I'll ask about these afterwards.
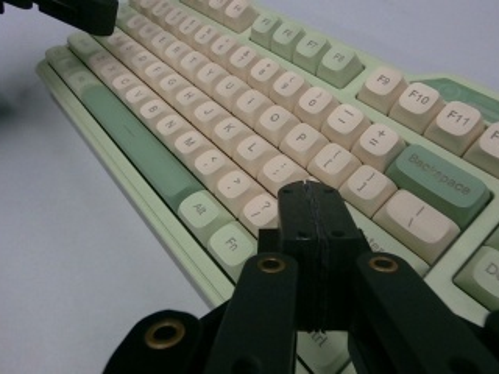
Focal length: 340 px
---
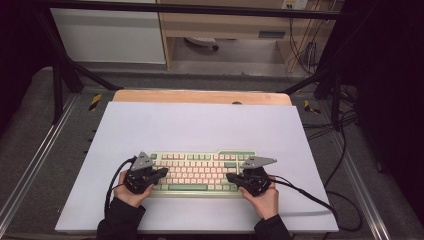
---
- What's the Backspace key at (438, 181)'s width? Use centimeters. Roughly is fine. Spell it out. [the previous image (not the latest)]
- Two centimetres.
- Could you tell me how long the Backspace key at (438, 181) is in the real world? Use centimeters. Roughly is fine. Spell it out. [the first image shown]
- Four centimetres.
